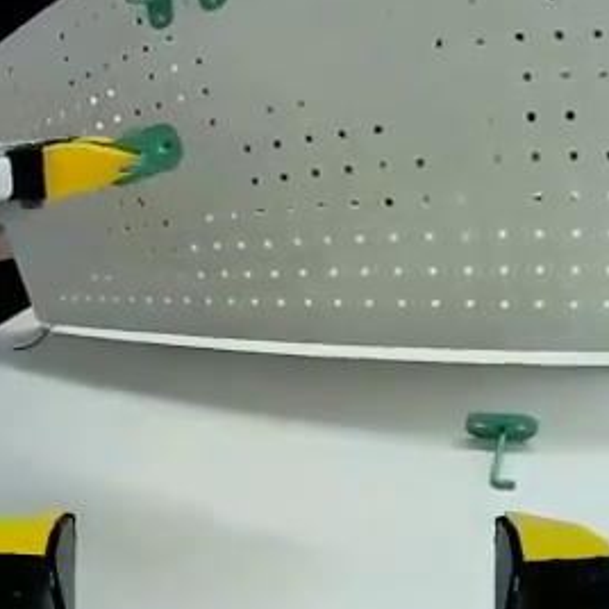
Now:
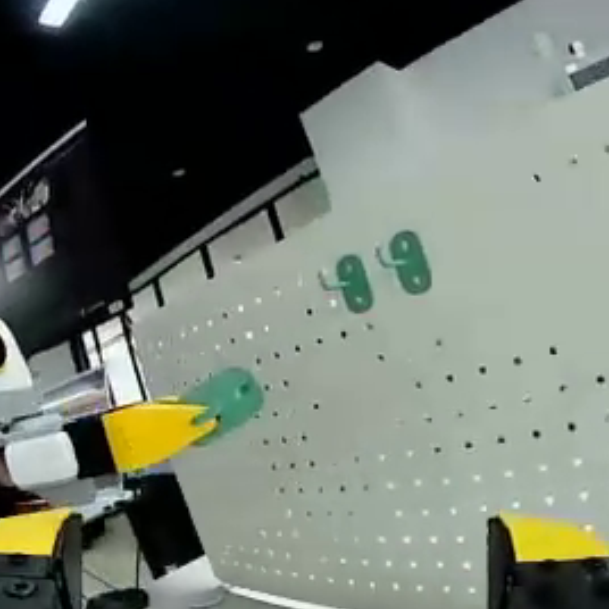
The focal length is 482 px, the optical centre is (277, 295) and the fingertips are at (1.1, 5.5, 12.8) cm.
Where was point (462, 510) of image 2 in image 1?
[276, 243]
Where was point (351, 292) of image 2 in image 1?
[154, 9]
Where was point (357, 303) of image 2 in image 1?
[159, 20]
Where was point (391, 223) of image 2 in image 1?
out of view
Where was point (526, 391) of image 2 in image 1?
[339, 126]
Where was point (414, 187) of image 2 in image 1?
out of view
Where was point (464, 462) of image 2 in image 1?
[280, 195]
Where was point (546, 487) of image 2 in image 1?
[358, 227]
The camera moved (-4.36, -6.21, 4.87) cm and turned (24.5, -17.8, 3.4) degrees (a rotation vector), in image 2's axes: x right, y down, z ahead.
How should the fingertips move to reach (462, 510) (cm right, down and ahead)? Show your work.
Match in image 1: (276, 243)
Lens distortion: too large to triangulate
Depth by eye ≈ 31.7 cm
Right of the camera ≈ 13.9 cm
Down from the camera ≈ 16.1 cm
From the fingertips = (right, down, depth) - fingertips = (13.9, 16.1, 31.7) - (1.1, 5.5, 12.8) = (12.8, 10.6, 18.9) cm
Is that point where the fingertips would close? no
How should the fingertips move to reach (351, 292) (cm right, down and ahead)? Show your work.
Match in image 1: (154, 9)
Lens distortion: too large to triangulate
Depth by eye ≈ 36.5 cm
Right of the camera = (x - centre x) * depth / focal length = (351 - 277) * 36.5 / 482 = 5.6 cm
Down from the camera = (y - centre y) * depth / focal length = (292 - 295) * 36.5 / 482 = -0.2 cm
From the fingertips = (right, down, depth) - fingertips = (5.6, -0.2, 36.5) - (1.1, 5.5, 12.8) = (4.5, -5.7, 23.7) cm
Is that point where the fingertips would close? no
